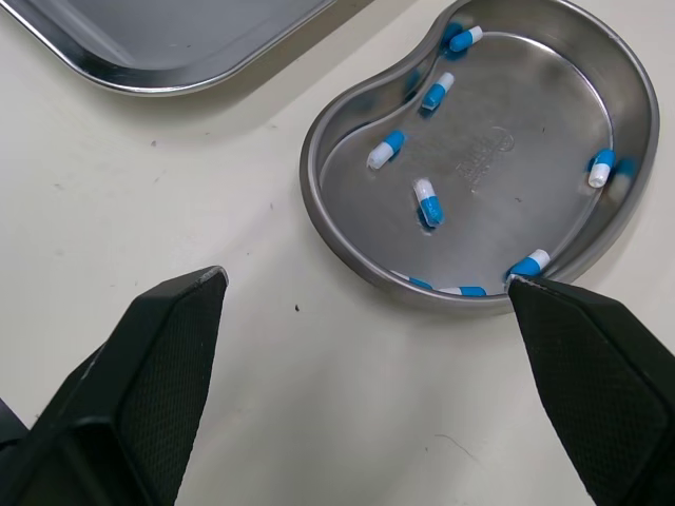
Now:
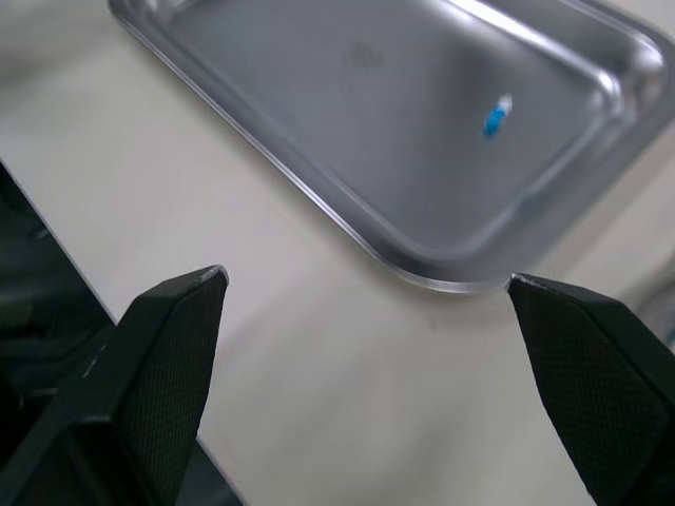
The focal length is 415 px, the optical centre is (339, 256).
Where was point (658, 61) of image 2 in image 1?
out of view
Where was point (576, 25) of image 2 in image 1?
out of view
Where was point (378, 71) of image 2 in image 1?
out of view
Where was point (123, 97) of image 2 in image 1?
out of view
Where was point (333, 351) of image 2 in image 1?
[52, 178]
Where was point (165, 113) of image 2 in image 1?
out of view
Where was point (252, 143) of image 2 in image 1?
out of view
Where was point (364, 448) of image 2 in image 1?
[69, 262]
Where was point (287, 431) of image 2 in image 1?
out of view
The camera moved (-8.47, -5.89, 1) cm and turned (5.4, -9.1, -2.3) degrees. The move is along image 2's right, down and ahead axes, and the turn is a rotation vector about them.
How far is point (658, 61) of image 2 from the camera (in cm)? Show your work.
Match in image 1: out of view, so can't triangulate
Depth: about 22.8 cm
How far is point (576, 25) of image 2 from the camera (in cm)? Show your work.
Match in image 1: out of view, so can't triangulate
Depth: about 25.1 cm
